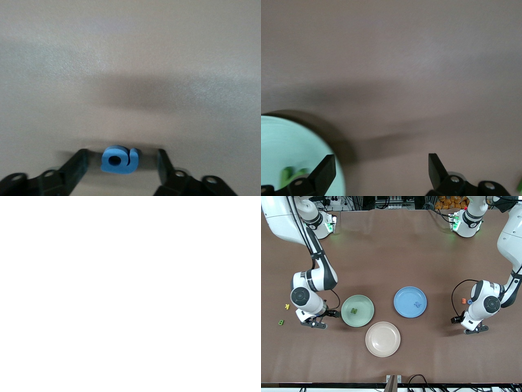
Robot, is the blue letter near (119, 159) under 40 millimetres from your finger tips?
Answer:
yes
